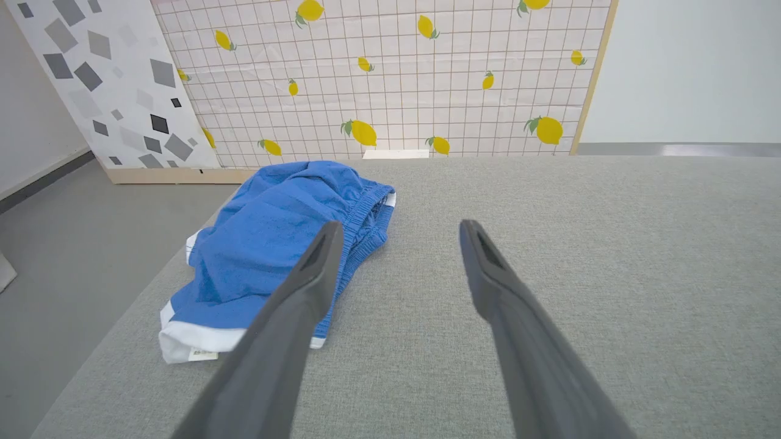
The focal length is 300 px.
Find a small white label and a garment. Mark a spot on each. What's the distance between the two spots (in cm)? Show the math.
Small white label: pixel (199, 355), depth ≈ 21.3 cm
Garment: pixel (302, 194), depth ≈ 26.6 cm
Difference in the image plane ≈ 13.7 cm
Depth difference = 26.6 − 21.3 = 5.3 cm
Straight-line distance = √(difference in the image plane² + depth difference²) = √(13.7² + 5.3²) = 14.7 cm
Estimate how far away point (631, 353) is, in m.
0.205
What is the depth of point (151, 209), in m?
1.081
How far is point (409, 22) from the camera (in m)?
0.777
